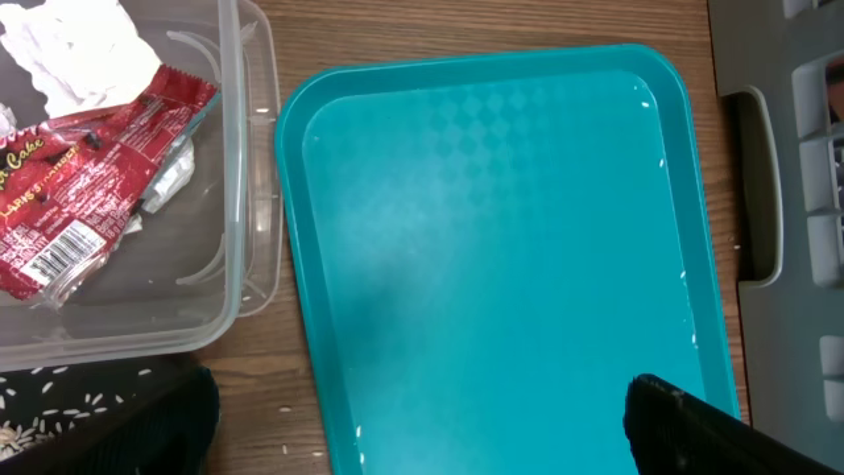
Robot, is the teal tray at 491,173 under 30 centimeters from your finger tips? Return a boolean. True
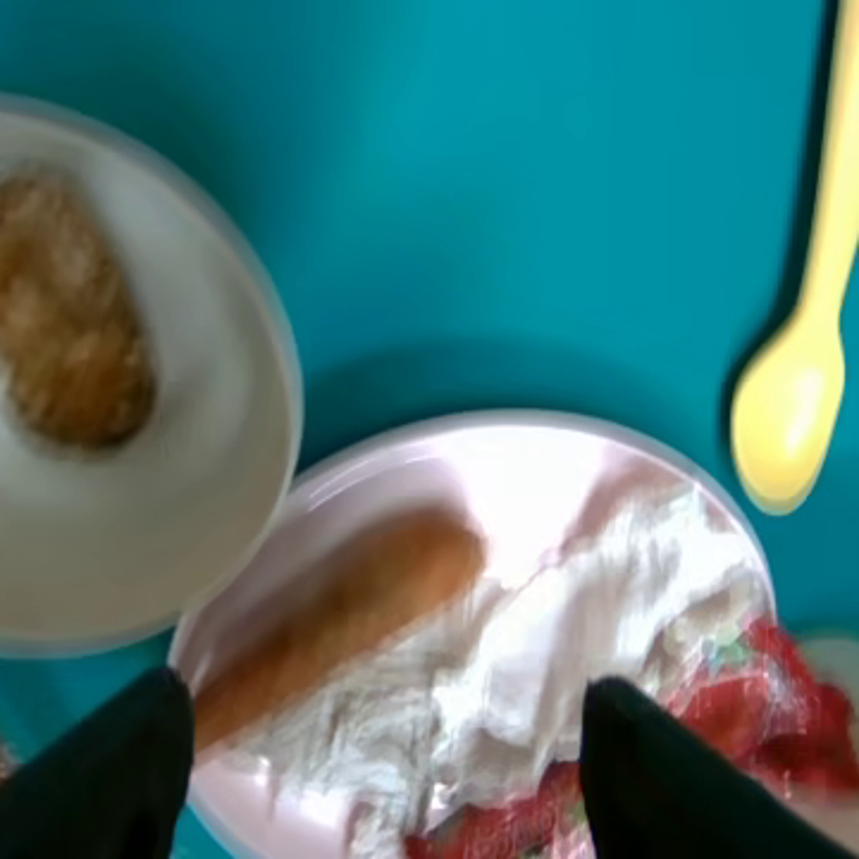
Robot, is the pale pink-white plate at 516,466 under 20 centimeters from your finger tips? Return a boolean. True
